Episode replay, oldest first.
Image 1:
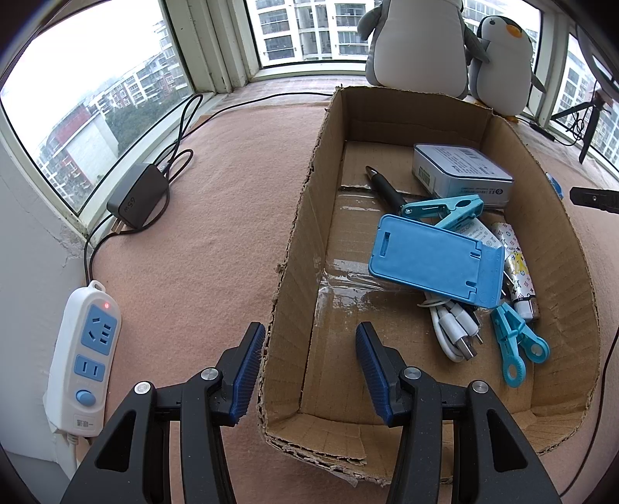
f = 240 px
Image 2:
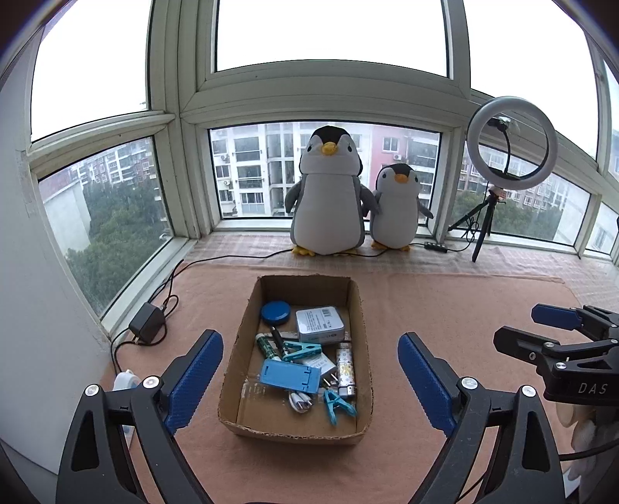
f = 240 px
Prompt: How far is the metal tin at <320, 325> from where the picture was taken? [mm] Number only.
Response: 343

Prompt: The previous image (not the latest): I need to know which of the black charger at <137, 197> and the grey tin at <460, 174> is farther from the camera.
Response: black charger

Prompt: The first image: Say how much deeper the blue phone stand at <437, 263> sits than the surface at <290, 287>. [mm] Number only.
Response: 21

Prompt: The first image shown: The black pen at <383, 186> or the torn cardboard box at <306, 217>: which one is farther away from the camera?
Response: black pen

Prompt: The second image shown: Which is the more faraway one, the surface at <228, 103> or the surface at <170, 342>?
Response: surface at <228, 103>

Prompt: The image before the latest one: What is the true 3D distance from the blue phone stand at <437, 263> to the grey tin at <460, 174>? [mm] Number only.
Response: 67

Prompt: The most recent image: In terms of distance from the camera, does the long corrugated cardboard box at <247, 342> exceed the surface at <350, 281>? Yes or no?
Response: no

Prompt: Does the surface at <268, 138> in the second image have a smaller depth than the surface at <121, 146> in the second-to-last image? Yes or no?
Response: no

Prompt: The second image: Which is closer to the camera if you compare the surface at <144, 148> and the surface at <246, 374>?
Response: surface at <246, 374>

